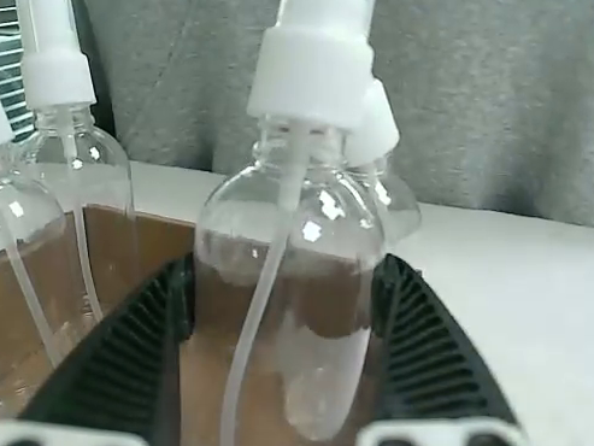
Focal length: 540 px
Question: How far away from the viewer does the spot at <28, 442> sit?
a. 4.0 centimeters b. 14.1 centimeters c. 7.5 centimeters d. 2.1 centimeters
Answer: c.

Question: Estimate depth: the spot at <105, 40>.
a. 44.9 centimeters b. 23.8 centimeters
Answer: a.

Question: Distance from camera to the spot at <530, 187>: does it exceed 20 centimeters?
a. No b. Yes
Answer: b.

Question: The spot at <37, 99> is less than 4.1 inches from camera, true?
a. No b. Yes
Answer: a.

